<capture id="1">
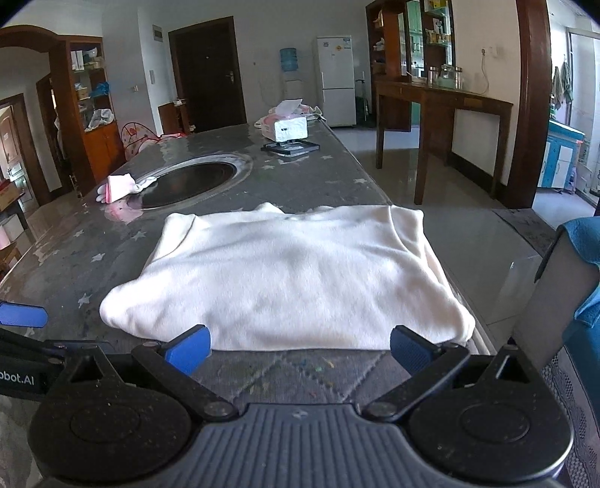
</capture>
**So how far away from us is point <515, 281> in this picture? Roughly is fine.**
The depth of point <515, 281> is 108 cm.

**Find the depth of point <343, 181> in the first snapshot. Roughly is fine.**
The distance from the camera to point <343, 181> in the first snapshot is 41 cm.

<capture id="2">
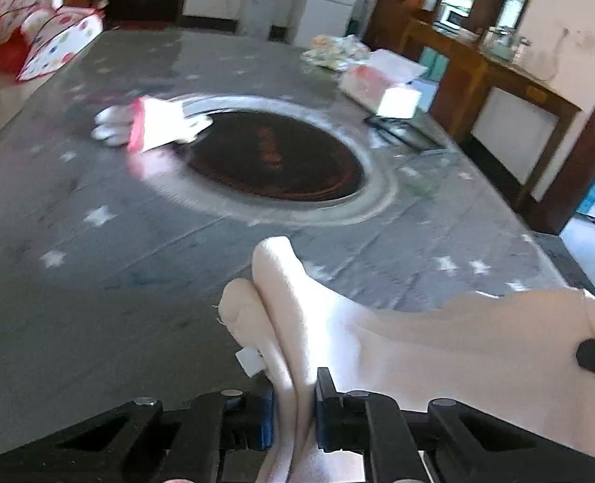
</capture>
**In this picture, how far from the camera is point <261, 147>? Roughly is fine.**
The distance between the lens and point <261, 147> is 46 cm.

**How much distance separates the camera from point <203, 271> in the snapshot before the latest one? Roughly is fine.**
Along the camera's viewing axis, point <203, 271> in the snapshot before the latest one is 22 cm out.

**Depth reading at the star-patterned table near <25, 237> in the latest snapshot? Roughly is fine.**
The depth at the star-patterned table near <25, 237> in the latest snapshot is 26 cm.

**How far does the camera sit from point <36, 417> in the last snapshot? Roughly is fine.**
Point <36, 417> in the last snapshot sits 17 cm from the camera.

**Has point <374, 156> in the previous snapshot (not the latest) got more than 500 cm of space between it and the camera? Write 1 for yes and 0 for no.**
0

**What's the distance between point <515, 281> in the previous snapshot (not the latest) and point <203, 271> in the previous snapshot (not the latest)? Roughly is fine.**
Measured in 3D, the distance from point <515, 281> in the previous snapshot (not the latest) to point <203, 271> in the previous snapshot (not the latest) is 145 cm.

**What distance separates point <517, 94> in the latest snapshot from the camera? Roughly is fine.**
The distance from the camera to point <517, 94> in the latest snapshot is 158 cm.

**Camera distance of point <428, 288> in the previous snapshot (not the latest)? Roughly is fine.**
Point <428, 288> in the previous snapshot (not the latest) lies at roughly 18 cm from the camera.

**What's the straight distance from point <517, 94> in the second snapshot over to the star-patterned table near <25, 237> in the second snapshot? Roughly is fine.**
Point <517, 94> in the second snapshot and the star-patterned table near <25, 237> in the second snapshot are 195 cm apart.

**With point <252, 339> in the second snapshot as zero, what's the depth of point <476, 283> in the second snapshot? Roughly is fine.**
Along the optical axis, point <476, 283> in the second snapshot is offset behind point <252, 339> in the second snapshot by 22 cm.

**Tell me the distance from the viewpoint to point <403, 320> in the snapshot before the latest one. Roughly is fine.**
The depth at point <403, 320> in the snapshot before the latest one is 18 cm.

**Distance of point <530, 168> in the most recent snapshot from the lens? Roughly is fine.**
The distance from the camera to point <530, 168> in the most recent snapshot comes out to 206 cm.

